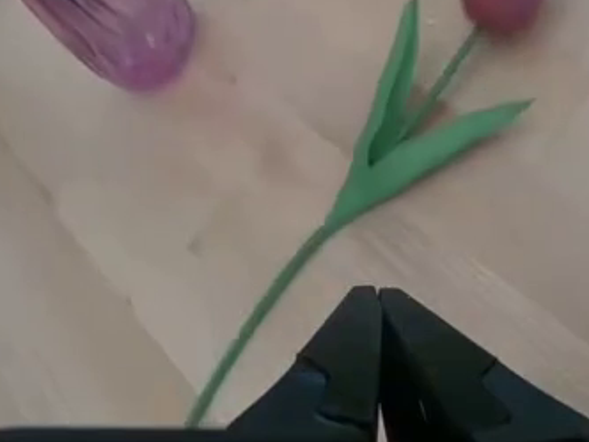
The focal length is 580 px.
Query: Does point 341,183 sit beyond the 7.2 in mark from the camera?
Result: yes
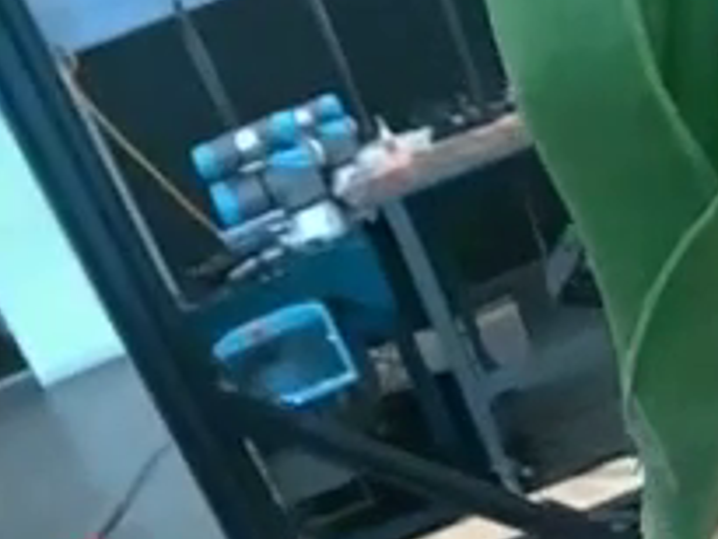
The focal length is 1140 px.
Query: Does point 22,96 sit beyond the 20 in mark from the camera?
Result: yes
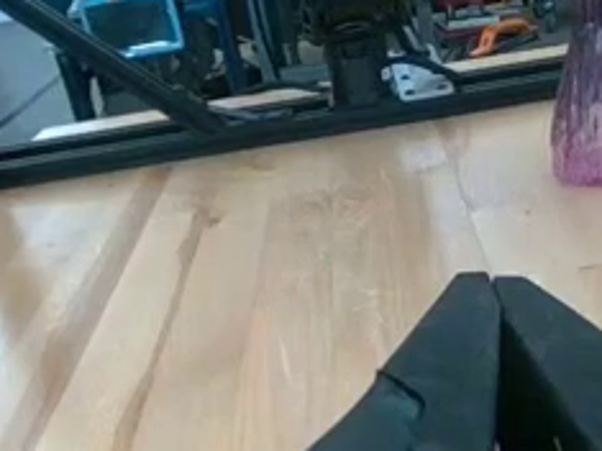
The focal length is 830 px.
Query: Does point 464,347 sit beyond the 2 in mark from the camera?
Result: yes
